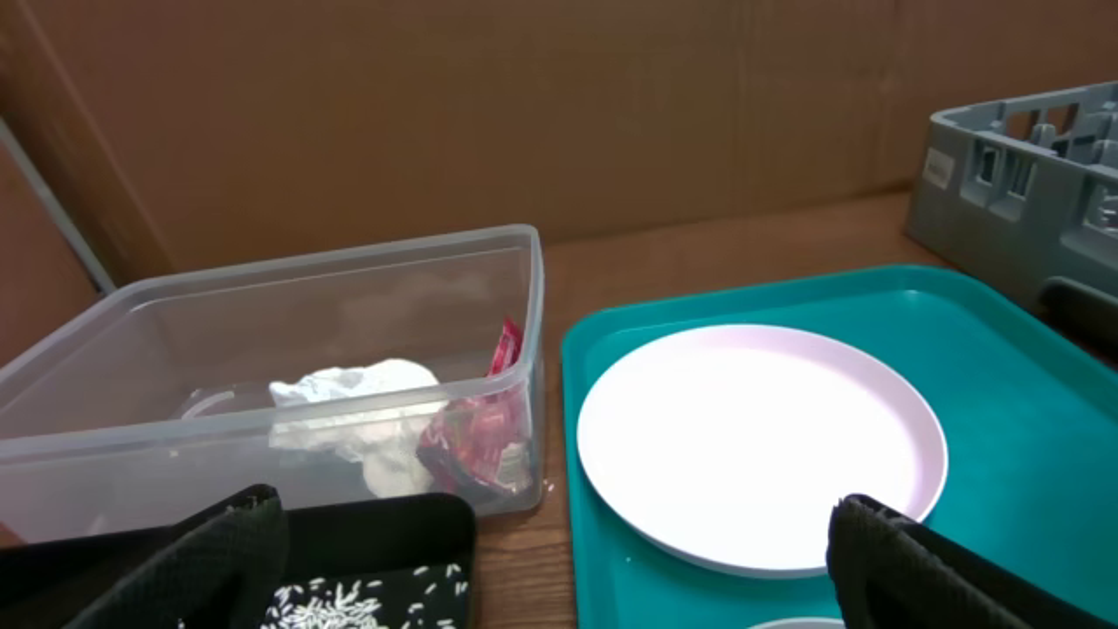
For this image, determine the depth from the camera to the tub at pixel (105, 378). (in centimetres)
Its depth is about 38.2 cm.

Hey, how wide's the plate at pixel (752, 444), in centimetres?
It measures about 18.0 cm.

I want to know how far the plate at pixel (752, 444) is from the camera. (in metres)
Around 0.316 m.

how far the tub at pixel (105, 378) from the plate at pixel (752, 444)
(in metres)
Approximately 0.422 m.

